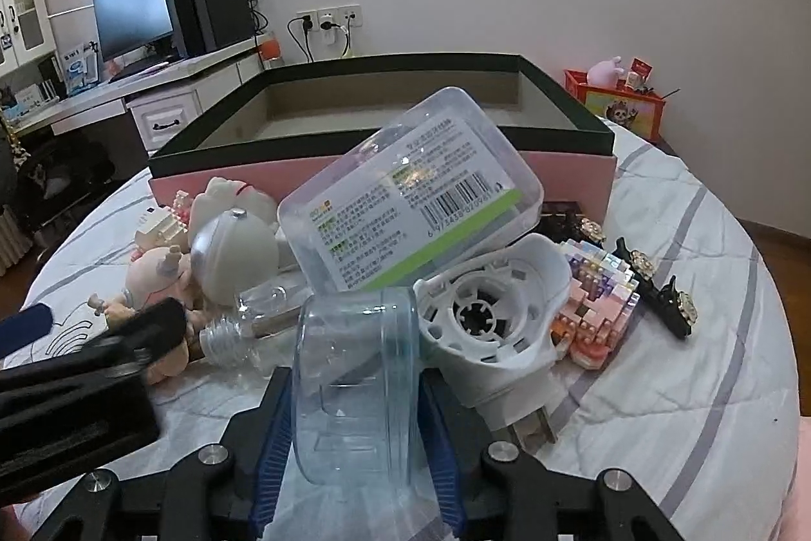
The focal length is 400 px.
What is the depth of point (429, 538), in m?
0.100
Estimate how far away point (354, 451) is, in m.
0.093
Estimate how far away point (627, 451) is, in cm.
10.6
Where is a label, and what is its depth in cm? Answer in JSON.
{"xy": [427, 192], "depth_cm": 13.1}
